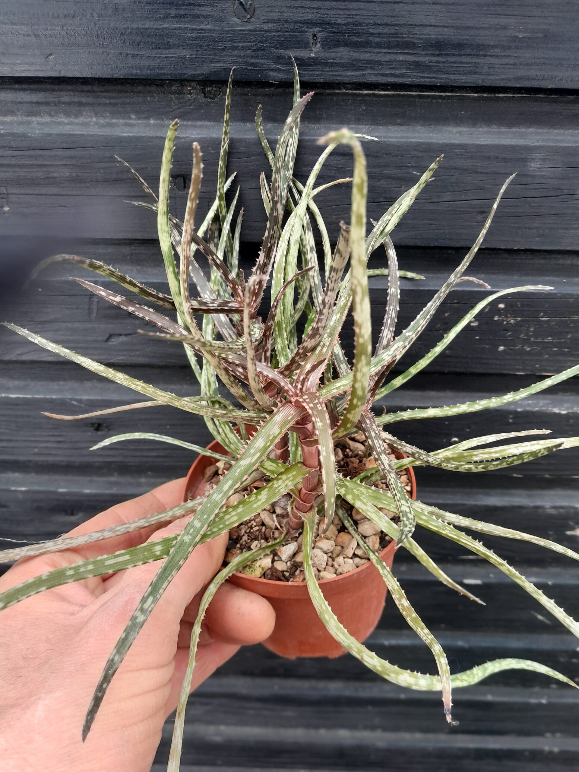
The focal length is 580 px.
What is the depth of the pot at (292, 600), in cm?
24.6
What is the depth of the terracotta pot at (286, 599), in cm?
24.6
